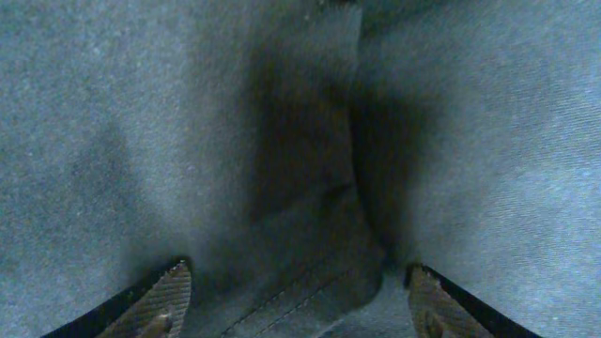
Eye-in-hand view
Operator: Estimate how much forward motion is left before the fingertips draw even with the black cloth at (220, 122).
Robot: 5 mm
Operator: With a tolerance of 20 mm, is the gripper pointed at the grey garment at (176, 136)?
Robot: No
Operator: how much to nudge the hand left or right for the black cloth at (220, 122)
Robot: Left 20 mm
